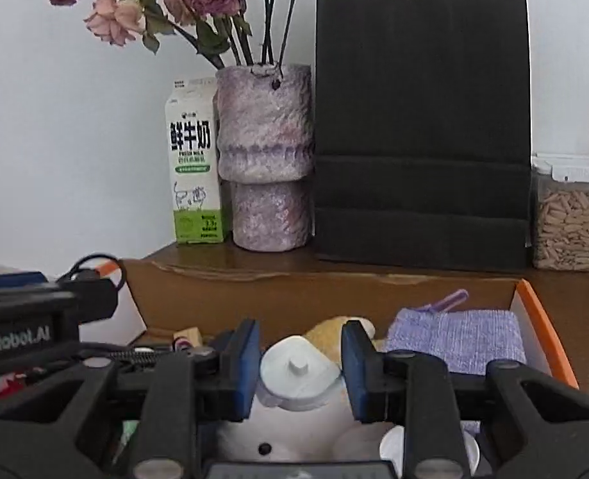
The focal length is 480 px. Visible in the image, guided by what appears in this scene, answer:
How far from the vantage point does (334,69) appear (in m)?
0.533

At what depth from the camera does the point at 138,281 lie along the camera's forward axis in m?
0.394

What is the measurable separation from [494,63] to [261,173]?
30.6 cm

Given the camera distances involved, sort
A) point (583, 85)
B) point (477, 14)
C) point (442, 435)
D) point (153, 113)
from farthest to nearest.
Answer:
point (153, 113) > point (583, 85) > point (477, 14) > point (442, 435)

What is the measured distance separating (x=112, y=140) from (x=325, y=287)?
619 millimetres

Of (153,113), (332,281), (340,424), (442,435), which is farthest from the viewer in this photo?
(153,113)

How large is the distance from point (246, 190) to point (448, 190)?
25.6 cm

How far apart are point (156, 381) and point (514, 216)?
1.609 ft

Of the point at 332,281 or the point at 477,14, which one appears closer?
the point at 332,281

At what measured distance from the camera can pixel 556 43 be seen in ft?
1.678

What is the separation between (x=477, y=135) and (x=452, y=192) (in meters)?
0.070

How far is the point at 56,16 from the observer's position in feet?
2.572

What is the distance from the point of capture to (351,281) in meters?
0.341

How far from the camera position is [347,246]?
57.6cm

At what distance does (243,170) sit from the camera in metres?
0.593

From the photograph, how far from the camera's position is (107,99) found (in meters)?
0.790

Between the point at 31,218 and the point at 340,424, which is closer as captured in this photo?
the point at 340,424

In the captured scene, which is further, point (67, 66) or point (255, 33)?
point (67, 66)

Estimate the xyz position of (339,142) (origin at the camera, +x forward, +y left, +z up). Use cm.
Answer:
(55.0, -5.2, 11.4)

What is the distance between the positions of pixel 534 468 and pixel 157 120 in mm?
791

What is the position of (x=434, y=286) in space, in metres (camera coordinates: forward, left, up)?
(0.325, -0.098, -0.033)

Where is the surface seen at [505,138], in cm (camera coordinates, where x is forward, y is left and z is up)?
(47.1, -22.7, 10.7)

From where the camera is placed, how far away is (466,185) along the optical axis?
505 millimetres
